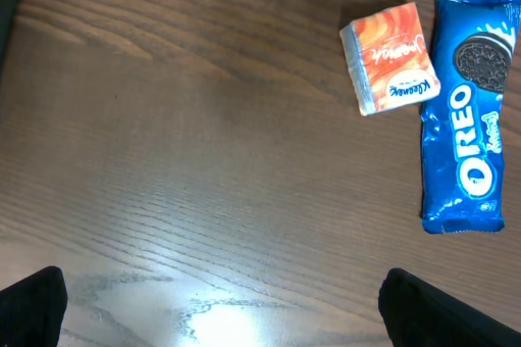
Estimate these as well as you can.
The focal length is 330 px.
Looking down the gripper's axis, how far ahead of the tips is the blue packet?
19.8 cm.
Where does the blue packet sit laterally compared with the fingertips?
19.3 cm to the right.
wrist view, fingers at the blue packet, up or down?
Up.
